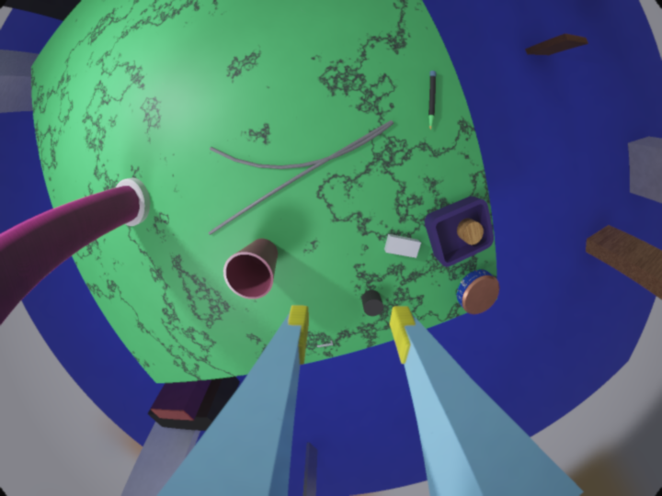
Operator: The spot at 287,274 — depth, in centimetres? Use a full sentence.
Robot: Seen from the camera, the spot at 287,274 lies at a depth of 42.8 cm.
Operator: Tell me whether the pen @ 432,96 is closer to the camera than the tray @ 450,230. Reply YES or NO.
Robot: YES
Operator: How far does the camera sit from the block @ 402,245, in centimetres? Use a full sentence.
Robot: The z-distance from the camera to the block @ 402,245 is 39.5 cm.
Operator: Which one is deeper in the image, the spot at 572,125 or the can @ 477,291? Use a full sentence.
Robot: Measured from the camera, the farther of the can @ 477,291 and the spot at 572,125 is the spot at 572,125.
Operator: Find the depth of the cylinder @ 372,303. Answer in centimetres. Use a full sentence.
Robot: Along the camera's viewing axis, the cylinder @ 372,303 is 41.1 cm out.
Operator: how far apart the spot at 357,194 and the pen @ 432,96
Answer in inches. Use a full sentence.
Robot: The straight-line distance between the spot at 357,194 and the pen @ 432,96 is 7.7 in.
